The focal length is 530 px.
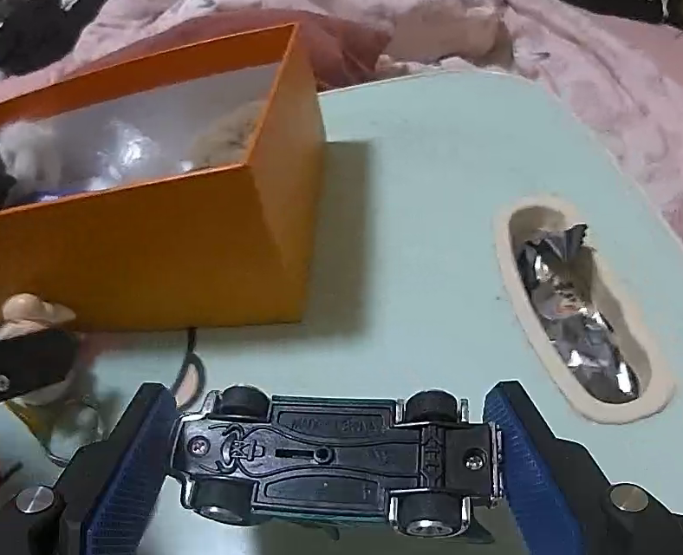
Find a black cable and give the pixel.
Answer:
(200, 370)

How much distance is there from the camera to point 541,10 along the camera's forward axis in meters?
0.677

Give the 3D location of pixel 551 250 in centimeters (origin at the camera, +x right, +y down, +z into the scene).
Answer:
(8.5, -1.0, 20.4)

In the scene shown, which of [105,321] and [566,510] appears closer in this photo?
[566,510]

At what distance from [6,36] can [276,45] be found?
1.279 metres

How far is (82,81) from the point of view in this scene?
26.3 cm

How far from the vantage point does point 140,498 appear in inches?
3.52

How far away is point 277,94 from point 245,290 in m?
0.075

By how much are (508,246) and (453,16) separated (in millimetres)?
483

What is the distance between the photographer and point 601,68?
21.89 inches

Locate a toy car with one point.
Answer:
[338,465]

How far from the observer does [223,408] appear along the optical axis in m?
0.117

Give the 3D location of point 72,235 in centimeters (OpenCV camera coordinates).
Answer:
(-9.6, -1.4, 17.3)

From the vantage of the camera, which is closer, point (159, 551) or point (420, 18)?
point (159, 551)

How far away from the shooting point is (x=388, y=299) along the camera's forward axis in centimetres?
20.7

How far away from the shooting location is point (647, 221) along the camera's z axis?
209mm

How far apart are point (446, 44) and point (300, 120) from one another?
444mm

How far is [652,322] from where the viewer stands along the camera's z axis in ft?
0.574

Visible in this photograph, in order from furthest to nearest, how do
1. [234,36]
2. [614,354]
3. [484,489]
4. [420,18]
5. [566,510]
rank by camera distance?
[420,18], [234,36], [614,354], [484,489], [566,510]
